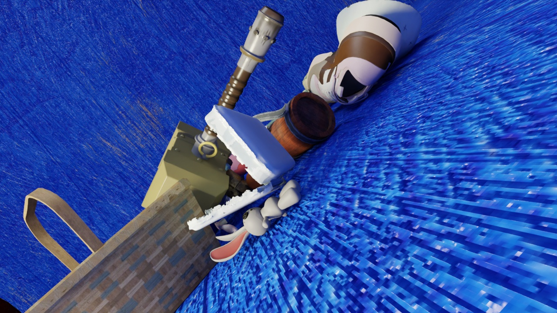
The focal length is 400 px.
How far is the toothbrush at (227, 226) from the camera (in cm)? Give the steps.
Edge pixels: (214, 222), (237, 229)
Physical size parallel to the image plane ≈ 3.5 cm
Apparent size = sqrt((237 - 214)^2 + (229 - 222)^2) = 24 px
Distance = focal length * physical size / apparent size = 400 * 3.5 / 24 = 58.3 cm
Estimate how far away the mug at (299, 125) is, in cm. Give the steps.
Edge pixels: (274, 136), (327, 103)
Physical size parallel to the image plane ≈ 10.1 cm
Apparent size = sqrt((327 - 274)^2 + (136 - 103)^2) = 62 px
Distance = focal length * physical size / apparent size = 400 * 10.1 / 62 = 65.2 cm
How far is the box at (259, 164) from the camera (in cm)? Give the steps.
Edge pixels: (215, 104), (215, 221)
Physical size parallel to the image plane ≈ 13.7 cm
Apparent size = 221 - 104 = 117 px
Distance = focal length * physical size / apparent size = 400 * 13.7 / 117 = 46.8 cm
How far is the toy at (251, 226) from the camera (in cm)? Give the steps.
Edge pixels: (210, 256), (300, 188)
Physical size parallel to the image plane ≈ 11.3 cm
Apparent size = sqrt((300 - 210)^2 + (256 - 188)^2) = 113 px
Distance = focal length * physical size / apparent size = 400 * 11.3 / 113 = 40.0 cm
